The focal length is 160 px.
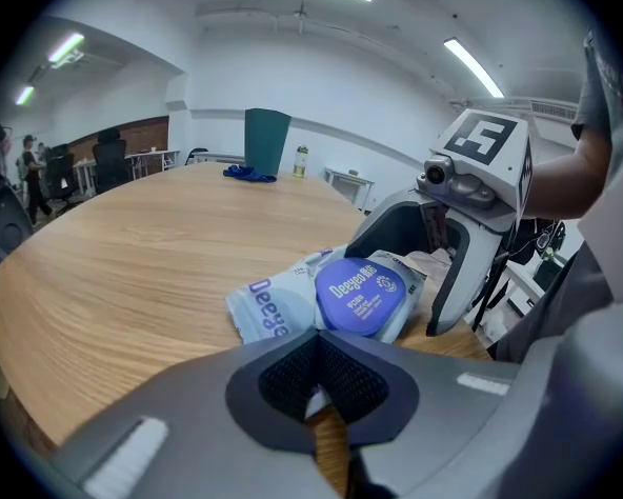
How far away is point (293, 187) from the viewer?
1.842 feet

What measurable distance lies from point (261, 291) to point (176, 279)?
0.307 ft

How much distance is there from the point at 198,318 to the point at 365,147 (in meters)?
3.400

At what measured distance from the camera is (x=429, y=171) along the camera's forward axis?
0.376 feet

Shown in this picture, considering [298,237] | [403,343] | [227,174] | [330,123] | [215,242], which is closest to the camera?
[403,343]

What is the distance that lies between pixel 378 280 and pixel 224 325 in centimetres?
13.9

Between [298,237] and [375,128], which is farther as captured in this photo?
[375,128]

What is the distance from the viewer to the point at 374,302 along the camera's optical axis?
127 mm

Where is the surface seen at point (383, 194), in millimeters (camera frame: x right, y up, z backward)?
(1572, 1222, -3185)

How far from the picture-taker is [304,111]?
7.076ft

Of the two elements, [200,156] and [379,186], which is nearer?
[200,156]

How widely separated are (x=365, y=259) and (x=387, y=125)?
350.1 cm

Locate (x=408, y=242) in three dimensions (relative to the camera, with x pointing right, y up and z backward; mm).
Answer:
(118, 9, -173)

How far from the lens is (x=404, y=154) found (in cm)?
269.3

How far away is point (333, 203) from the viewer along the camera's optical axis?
487mm

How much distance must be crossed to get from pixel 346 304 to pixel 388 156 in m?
3.585

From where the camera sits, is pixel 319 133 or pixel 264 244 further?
pixel 319 133

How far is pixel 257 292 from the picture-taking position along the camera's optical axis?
11.3 centimetres

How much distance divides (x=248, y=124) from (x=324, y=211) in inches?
22.66

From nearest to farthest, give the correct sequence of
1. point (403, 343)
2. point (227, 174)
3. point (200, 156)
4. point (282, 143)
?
point (403, 343)
point (227, 174)
point (282, 143)
point (200, 156)

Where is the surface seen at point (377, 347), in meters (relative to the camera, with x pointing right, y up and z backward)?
(0.035, -0.053, -0.073)

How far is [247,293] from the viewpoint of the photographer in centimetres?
11.2

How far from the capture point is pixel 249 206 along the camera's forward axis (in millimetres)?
314
